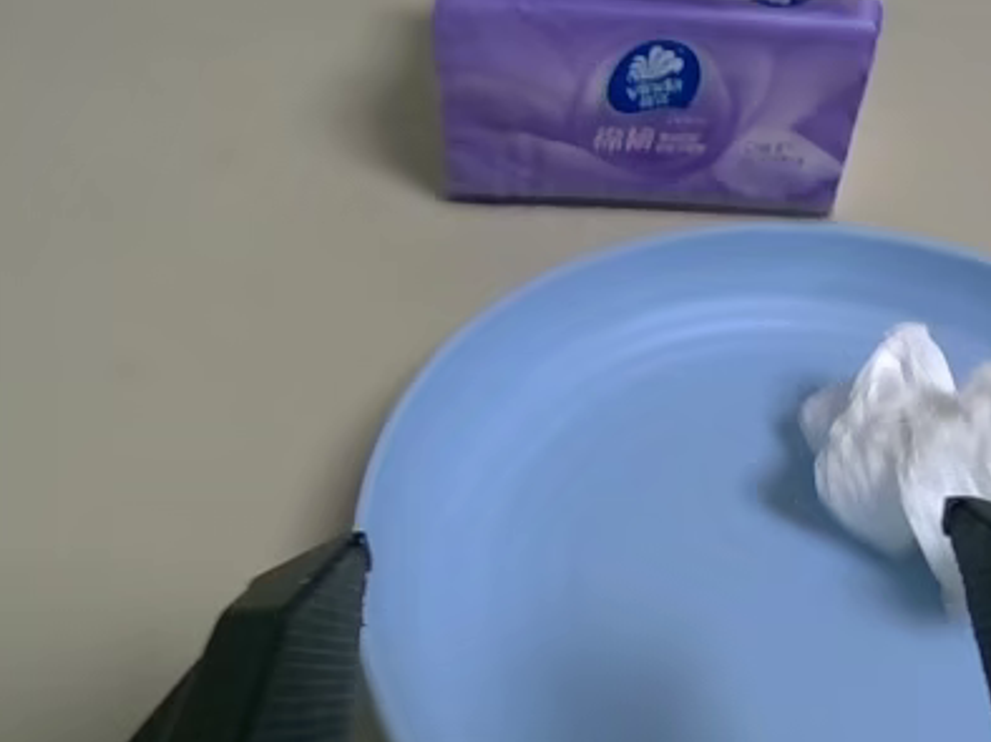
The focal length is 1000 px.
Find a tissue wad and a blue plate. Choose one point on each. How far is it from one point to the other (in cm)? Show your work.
Tissue wad: pixel (582, 89), depth ≈ 27.6 cm
Blue plate: pixel (692, 723), depth ≈ 19.5 cm
Offset across the image ≈ 16.0 cm
Depth offset = 27.6 - 19.5 = 8.1 cm
Distance = sqrt(offset across the image^2 + depth offset^2) = sqrt(16.0^2 + 8.1^2) = 17.9 cm
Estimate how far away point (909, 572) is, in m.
0.218
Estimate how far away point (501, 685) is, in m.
0.195
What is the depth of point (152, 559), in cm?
21.1
